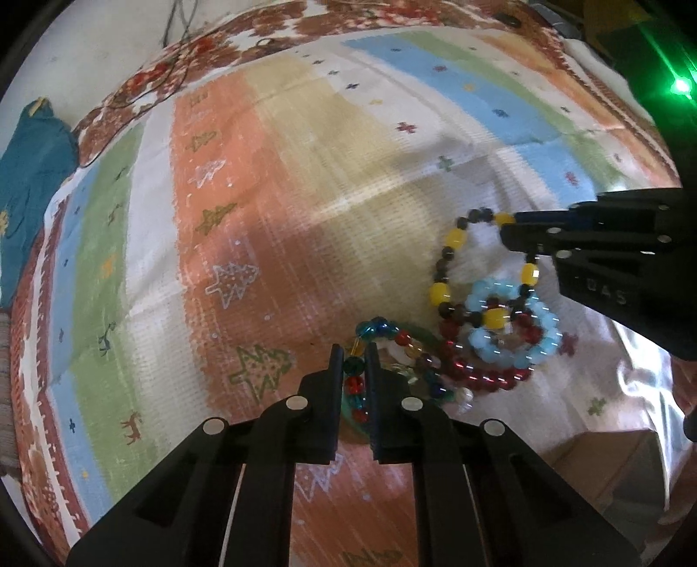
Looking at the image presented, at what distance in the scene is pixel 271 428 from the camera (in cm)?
6.5

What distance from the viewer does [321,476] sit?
127 millimetres

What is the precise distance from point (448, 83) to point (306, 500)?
17.40 inches

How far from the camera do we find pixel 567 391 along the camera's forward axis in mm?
132

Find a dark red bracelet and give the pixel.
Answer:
(479, 371)

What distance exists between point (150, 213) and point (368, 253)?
0.23 meters

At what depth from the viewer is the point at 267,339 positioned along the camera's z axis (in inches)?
6.32

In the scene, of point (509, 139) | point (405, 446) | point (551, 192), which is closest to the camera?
point (405, 446)

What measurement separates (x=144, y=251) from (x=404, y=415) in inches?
9.87

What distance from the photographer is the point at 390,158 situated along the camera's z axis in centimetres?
20.4

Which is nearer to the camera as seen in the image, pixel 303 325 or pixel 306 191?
pixel 303 325

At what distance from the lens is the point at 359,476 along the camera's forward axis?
12.7 cm

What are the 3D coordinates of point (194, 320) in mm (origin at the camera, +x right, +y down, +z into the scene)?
(-113, 23, 166)

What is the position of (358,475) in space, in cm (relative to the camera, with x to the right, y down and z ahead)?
(0.3, 10.8, 12.7)

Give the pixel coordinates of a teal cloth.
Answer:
(31, 183)

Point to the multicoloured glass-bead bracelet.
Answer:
(370, 334)

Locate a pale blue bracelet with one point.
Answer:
(514, 329)

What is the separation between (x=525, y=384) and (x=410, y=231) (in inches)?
5.16

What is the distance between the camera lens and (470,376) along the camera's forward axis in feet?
0.45

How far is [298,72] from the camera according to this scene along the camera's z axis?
28.7 centimetres

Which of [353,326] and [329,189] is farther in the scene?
[329,189]
